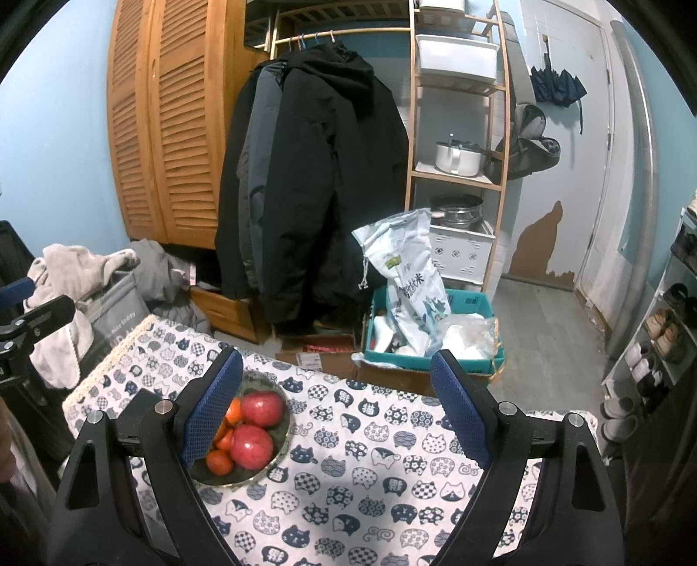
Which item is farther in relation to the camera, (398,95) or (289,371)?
(398,95)

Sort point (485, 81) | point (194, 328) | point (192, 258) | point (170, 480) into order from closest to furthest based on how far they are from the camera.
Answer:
1. point (170, 480)
2. point (485, 81)
3. point (194, 328)
4. point (192, 258)

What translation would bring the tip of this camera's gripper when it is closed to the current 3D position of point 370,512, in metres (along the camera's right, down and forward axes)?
(0.048, 0.306, 0.159)

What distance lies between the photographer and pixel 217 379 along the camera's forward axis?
86mm

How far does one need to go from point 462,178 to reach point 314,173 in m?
0.42

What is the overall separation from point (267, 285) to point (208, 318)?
1.854 ft

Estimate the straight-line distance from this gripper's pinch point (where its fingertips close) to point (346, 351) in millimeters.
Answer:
805

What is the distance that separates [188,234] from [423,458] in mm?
988

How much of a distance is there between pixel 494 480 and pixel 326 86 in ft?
2.40

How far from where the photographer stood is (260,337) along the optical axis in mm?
1057

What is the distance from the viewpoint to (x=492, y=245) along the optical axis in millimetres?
694

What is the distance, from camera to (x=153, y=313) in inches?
33.87

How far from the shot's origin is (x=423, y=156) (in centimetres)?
92.3

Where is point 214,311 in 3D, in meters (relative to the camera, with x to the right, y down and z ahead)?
(-0.512, 0.125, 1.044)

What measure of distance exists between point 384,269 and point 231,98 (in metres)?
0.65

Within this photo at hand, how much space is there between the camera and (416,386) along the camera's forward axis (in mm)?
625

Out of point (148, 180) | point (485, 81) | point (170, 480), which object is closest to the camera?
point (170, 480)

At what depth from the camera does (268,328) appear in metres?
1.09

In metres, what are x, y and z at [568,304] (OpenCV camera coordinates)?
(1.496, 0.148, 1.256)

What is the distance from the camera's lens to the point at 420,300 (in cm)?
64.2

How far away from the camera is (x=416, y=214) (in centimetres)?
63.1

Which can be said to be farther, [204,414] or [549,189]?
[549,189]

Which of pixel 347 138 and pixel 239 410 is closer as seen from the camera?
pixel 239 410

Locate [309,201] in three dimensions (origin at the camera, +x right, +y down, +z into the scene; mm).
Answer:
(-65, -187, 604)

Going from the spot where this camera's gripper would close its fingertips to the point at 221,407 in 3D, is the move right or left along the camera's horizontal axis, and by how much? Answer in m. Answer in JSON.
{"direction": "left", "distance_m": 0.043}

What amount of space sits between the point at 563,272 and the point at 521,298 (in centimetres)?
46.2

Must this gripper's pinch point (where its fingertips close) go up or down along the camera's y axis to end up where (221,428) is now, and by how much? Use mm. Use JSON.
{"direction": "down", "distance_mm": 208}
